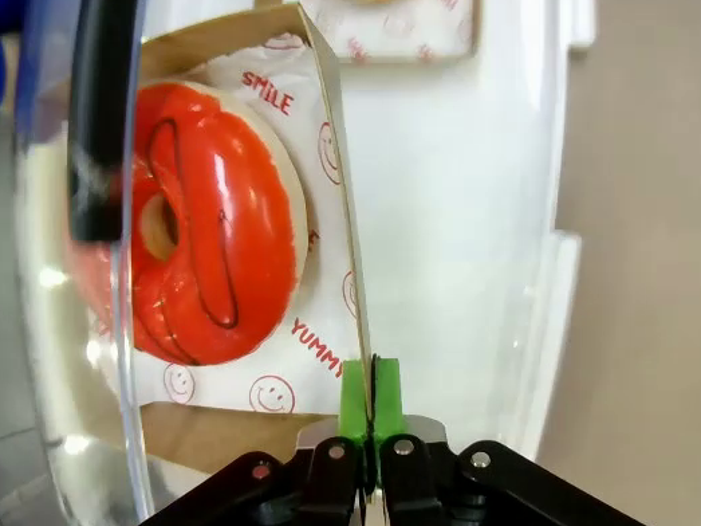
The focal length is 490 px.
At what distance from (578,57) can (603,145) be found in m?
0.053

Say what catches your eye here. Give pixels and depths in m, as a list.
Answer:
- red donut [209,242]: 0.122 m

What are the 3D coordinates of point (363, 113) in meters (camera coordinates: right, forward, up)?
(0.008, 0.280, 0.089)

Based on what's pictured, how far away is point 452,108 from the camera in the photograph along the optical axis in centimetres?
26.3

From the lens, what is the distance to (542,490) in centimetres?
8.5

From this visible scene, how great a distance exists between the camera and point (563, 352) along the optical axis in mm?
271

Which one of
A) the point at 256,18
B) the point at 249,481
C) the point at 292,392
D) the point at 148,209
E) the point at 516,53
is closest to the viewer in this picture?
the point at 249,481

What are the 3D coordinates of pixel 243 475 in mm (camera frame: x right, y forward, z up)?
(-22, 93, -44)

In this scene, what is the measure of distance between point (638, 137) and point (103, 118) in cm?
26.3

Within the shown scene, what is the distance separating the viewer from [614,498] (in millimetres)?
273

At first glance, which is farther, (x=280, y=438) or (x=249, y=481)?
(x=280, y=438)

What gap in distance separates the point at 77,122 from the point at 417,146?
0.675 feet

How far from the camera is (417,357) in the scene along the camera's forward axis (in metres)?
0.294

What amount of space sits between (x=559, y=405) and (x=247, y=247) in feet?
0.787

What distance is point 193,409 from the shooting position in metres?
0.174

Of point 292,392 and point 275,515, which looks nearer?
point 275,515

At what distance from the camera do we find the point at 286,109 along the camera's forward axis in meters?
0.136

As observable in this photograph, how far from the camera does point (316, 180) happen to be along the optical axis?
14.0 cm
